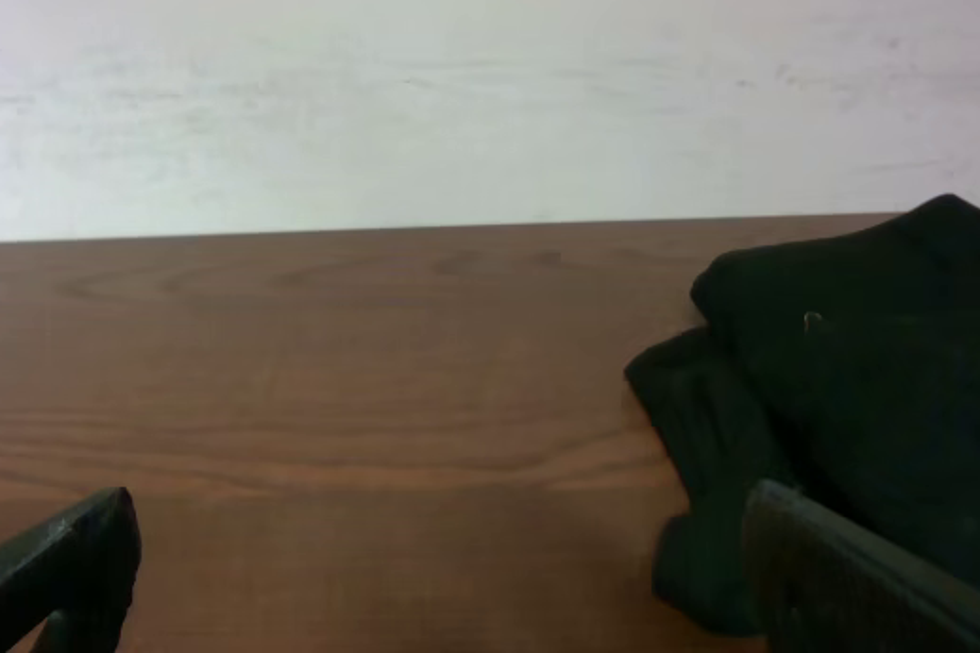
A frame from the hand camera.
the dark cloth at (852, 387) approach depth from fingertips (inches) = 6.9
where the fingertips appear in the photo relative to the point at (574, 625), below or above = above
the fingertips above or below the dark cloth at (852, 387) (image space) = below
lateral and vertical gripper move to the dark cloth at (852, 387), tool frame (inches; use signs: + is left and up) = -7.7, -3.2
